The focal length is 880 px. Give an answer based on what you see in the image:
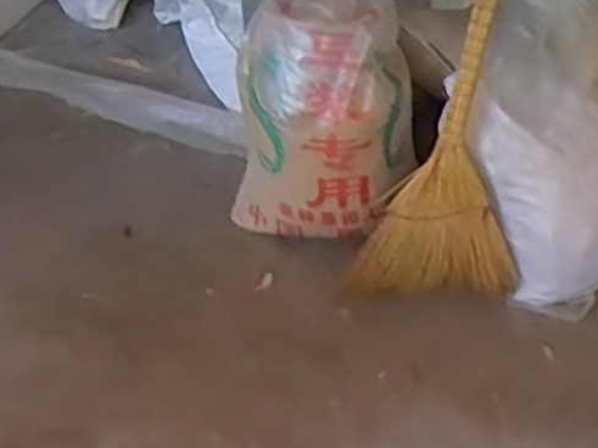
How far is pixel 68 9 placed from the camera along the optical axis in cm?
272.3

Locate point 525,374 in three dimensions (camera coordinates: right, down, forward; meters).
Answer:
(0.440, 0.291, 1.713)

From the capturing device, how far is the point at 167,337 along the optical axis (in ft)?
6.203

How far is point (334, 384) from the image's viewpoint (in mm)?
1780

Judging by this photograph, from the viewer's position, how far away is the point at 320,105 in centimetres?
174.8

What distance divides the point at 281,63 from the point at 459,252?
0.528 metres

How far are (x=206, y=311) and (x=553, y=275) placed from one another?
0.731 metres

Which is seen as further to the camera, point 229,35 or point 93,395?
point 229,35

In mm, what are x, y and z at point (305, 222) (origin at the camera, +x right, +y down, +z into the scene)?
(14, -5, 1949)

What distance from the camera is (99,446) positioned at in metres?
1.785

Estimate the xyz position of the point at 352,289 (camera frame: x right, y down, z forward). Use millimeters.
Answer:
(114, 137, 1863)

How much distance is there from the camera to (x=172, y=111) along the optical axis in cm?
248.9

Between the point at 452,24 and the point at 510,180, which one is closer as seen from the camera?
the point at 510,180

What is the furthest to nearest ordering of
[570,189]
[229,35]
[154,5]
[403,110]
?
[154,5] → [229,35] → [403,110] → [570,189]

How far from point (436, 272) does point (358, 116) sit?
1.164 feet

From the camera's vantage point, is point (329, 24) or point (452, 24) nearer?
point (329, 24)

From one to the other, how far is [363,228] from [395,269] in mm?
155

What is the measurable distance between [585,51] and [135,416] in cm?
114.5

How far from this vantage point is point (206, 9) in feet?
7.588

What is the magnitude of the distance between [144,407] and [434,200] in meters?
0.724

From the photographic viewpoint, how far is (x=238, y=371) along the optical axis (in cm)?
182.7

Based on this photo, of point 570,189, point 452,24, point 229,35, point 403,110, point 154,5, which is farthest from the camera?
point 154,5

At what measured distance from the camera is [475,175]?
1.700m
